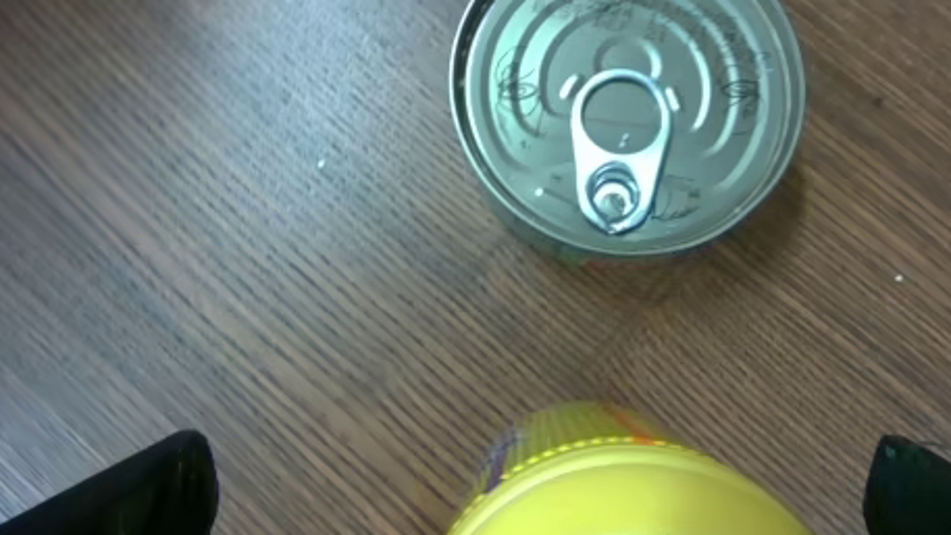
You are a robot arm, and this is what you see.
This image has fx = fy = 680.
How should the TCP move, along its own three axes, to reach the can seen at [627, 86]? (Unit: centimetres) Reply in plain English.
Using the gripper's own axes, the move from the fingertips to the can seen at [627, 86] is 1.8 cm right, 3.7 cm up and 7.2 cm forward.

